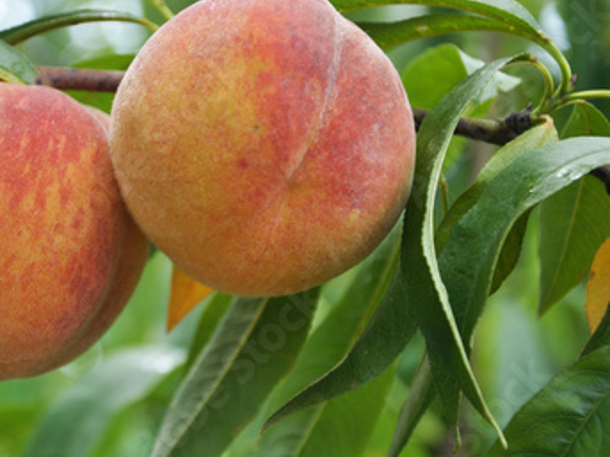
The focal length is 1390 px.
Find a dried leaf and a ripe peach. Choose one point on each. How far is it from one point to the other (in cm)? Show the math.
Dried leaf: pixel (184, 296), depth ≈ 41.8 cm
Ripe peach: pixel (264, 139), depth ≈ 31.5 cm
Difference in the image plane ≈ 4.9 cm
Depth difference = 41.8 − 31.5 = 10.3 cm
Distance = √(difference in the image plane² + depth difference²) = √(4.9² + 10.3²) = 11.4 cm
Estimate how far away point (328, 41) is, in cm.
32.4
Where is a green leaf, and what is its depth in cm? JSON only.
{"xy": [425, 246], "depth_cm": 29.1}
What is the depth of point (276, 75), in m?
0.317
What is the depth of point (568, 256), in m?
0.399
